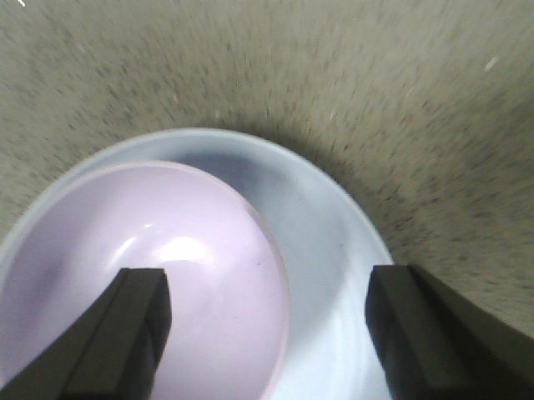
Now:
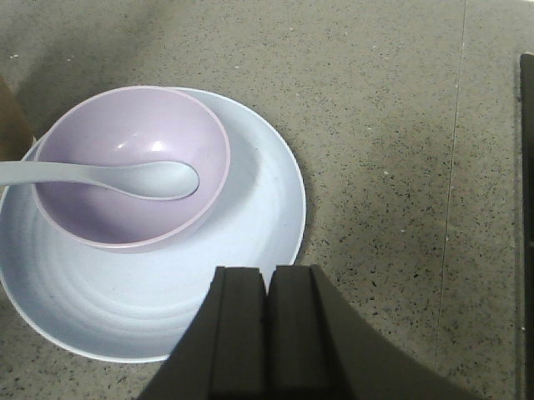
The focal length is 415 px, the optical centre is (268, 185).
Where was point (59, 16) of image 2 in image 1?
out of view
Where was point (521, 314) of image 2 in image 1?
out of view
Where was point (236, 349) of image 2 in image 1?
on the gripper
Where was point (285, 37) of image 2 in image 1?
[409, 34]
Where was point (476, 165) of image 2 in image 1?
out of view
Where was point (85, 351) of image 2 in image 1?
out of view
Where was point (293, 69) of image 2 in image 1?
[415, 98]
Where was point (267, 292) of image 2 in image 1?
on the gripper
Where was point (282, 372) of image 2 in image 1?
on the gripper
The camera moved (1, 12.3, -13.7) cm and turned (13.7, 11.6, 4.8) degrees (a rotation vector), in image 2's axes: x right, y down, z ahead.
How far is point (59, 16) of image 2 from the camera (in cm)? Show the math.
Same point in image 1: out of view, so can't triangulate
Depth by eye ~ 44.8 cm
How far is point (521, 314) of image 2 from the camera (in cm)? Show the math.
Same point in image 1: out of view, so can't triangulate
Depth by eye ~ 30.0 cm
